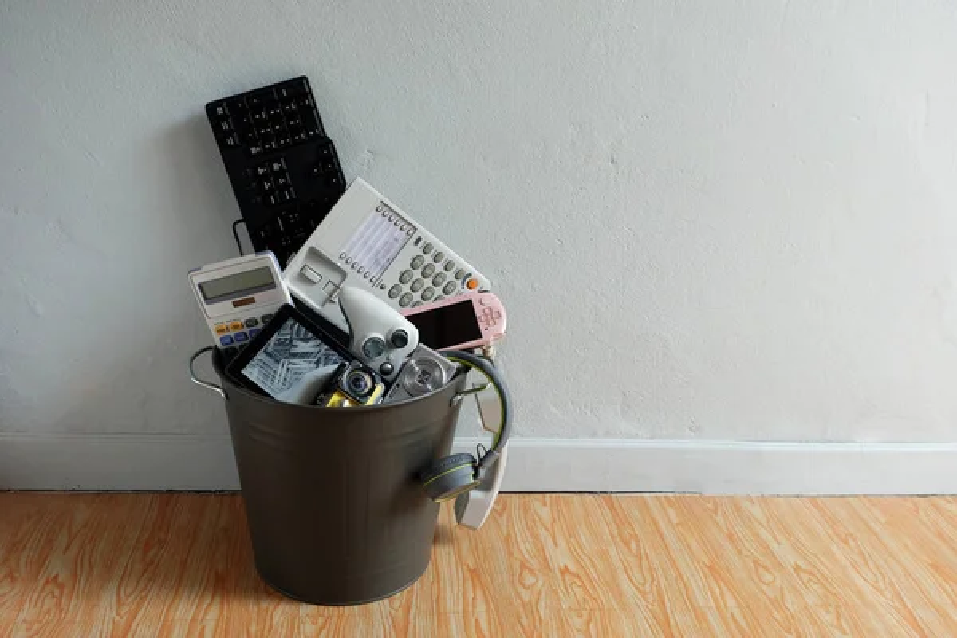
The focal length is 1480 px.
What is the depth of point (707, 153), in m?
2.046
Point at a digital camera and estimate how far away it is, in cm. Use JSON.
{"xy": [421, 375], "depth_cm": 183.9}
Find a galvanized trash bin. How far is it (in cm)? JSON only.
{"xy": [337, 488], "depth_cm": 183.5}
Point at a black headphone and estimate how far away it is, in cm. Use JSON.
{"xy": [464, 463], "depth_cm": 186.2}
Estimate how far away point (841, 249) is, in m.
2.117
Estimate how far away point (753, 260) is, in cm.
211.2
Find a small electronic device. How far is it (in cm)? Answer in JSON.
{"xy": [375, 259], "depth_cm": 191.4}
